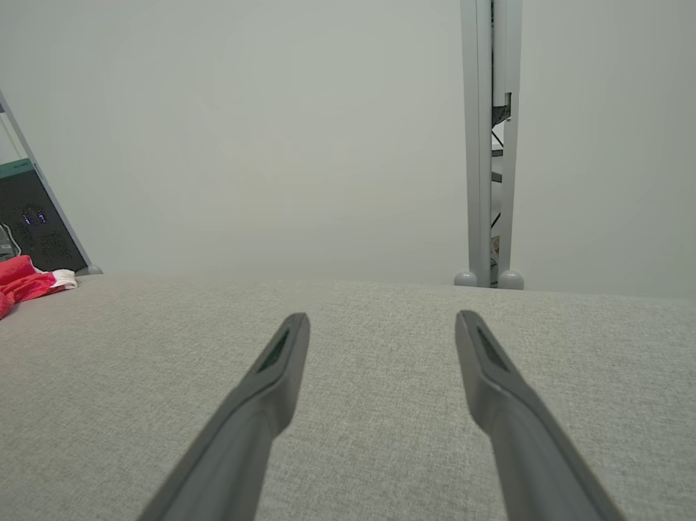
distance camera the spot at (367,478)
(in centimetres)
I'd say 16.0 cm.

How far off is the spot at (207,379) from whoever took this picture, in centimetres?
Approximately 24.6 cm.

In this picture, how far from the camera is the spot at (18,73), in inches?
That's 30.6 in.

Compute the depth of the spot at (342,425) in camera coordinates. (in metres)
Looks like 0.190 m.

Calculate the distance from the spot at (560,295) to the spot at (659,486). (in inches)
Around 6.6 in, point to point.

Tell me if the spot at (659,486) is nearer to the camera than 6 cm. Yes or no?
No

